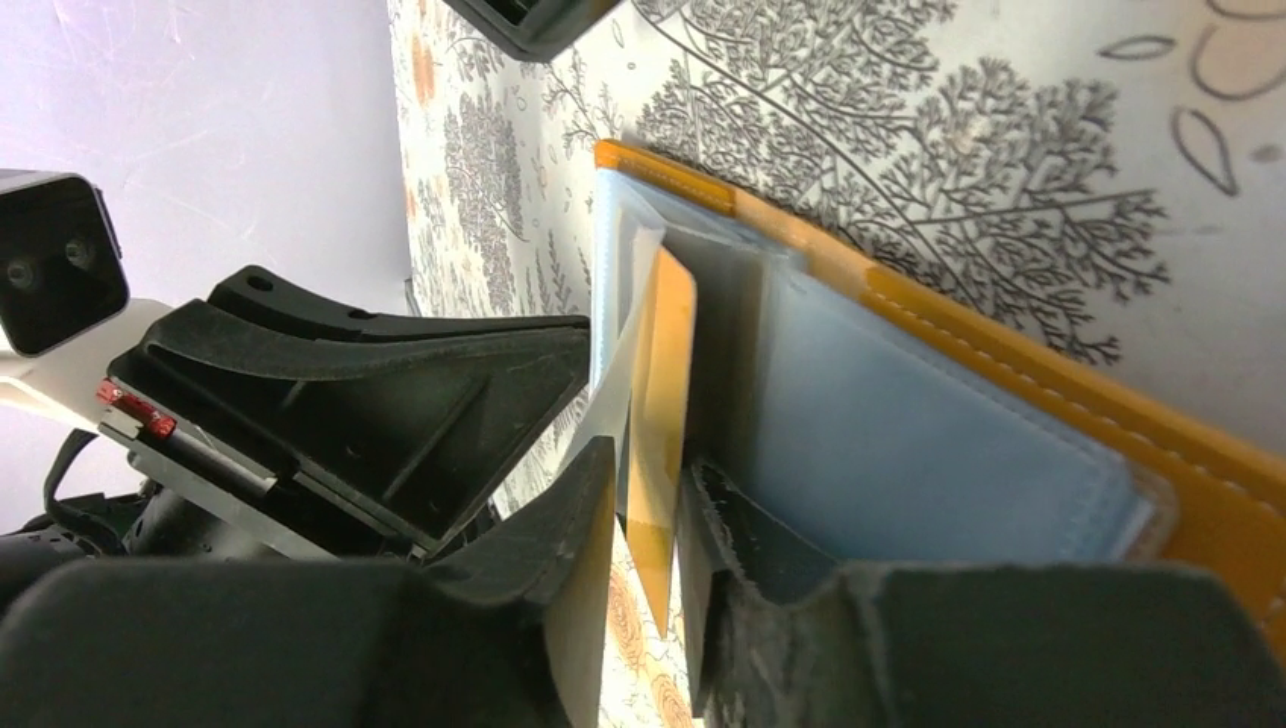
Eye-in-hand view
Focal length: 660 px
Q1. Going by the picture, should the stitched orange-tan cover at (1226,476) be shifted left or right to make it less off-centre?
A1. left

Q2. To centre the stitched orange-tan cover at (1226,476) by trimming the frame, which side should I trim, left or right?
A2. left

